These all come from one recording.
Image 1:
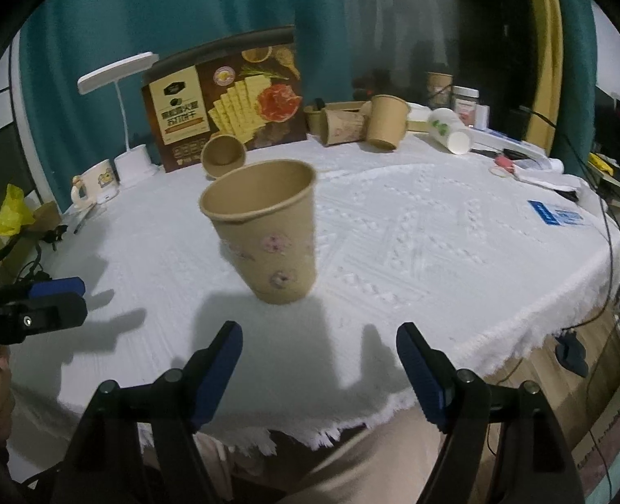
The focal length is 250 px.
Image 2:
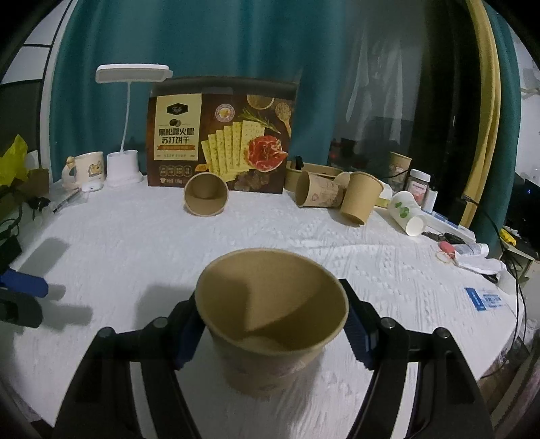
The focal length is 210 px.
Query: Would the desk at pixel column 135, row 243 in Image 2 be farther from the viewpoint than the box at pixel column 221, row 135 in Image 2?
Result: no
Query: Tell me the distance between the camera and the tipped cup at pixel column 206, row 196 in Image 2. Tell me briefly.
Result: About 375 millimetres from the camera.
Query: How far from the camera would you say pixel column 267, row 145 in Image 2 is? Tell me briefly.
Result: About 421 millimetres from the camera.
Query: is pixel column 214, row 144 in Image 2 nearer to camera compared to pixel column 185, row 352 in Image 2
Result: no
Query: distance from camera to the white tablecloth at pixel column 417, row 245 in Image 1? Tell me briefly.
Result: 209 millimetres or so.
